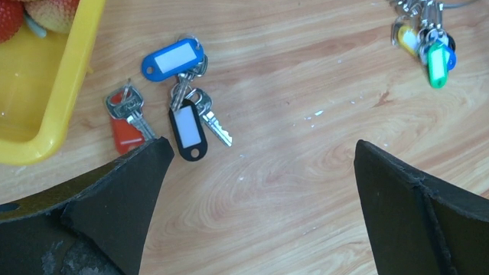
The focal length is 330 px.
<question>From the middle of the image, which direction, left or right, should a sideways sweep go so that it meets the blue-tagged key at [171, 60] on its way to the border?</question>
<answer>left</answer>
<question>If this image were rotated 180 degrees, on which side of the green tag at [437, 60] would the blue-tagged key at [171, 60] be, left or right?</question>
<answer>right</answer>
